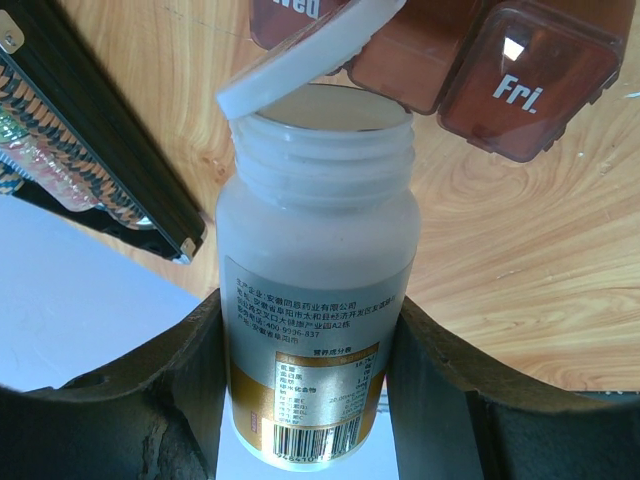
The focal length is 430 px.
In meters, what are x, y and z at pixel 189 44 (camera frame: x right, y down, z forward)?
(-0.053, -0.079, 0.174)

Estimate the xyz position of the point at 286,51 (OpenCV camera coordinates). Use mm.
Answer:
(-6, -32, 75)

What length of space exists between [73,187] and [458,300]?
0.836 feet

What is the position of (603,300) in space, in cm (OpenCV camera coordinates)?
(12.5, 2.7, 19.0)

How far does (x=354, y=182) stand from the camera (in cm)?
8.3

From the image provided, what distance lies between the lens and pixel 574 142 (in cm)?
13.1

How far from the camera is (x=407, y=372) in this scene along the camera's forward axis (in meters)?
0.101

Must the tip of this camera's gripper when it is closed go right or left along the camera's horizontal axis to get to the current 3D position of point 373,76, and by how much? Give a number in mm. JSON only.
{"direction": "right", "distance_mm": 18}

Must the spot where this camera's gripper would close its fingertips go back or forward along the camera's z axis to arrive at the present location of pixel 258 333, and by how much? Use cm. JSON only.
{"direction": "back", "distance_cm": 4.7}

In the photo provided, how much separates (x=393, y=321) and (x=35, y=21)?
0.629 feet

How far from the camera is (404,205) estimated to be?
9.4 centimetres

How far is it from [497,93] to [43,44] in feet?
0.616

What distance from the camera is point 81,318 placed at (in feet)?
2.060

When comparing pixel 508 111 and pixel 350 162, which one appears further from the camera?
pixel 508 111

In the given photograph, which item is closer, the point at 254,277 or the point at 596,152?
the point at 254,277

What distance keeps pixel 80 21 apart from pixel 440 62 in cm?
17.3

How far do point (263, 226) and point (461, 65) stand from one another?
6.1 centimetres

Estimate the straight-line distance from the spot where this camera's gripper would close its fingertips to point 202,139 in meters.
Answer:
0.127

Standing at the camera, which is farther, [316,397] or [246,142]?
[316,397]

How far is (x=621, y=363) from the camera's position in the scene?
0.228 m

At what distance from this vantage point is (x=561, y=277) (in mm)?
190

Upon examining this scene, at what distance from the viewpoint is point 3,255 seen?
625 mm

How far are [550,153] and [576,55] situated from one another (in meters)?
0.056

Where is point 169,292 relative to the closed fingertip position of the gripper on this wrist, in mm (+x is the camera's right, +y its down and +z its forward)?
(-232, 63, 522)

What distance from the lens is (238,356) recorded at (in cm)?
11.1

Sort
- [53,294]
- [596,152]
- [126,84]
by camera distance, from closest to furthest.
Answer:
[596,152], [126,84], [53,294]

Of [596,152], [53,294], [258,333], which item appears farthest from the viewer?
[53,294]
